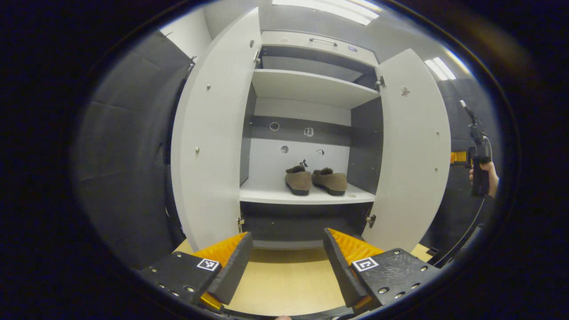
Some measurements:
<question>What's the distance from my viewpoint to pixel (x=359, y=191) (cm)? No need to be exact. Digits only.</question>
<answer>52</answer>
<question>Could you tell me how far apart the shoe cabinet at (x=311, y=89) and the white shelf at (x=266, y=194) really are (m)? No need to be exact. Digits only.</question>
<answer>0.49</answer>
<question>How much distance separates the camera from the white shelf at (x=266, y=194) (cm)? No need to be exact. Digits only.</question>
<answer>46</answer>
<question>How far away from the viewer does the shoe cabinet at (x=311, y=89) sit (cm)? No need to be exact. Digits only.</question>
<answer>49</answer>
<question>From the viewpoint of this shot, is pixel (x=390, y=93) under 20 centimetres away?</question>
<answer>No</answer>
